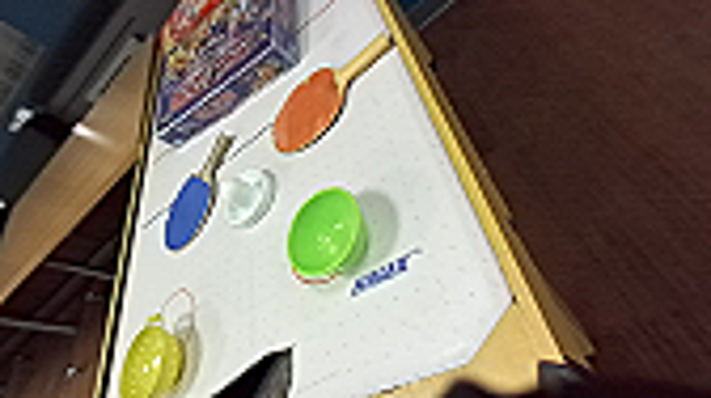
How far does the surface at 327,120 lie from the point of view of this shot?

593 mm

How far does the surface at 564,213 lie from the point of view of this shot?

1061 mm

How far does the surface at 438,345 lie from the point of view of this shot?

357 mm

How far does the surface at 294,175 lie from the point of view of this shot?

609 mm

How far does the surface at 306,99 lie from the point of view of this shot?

657 mm

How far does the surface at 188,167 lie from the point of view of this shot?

865 mm

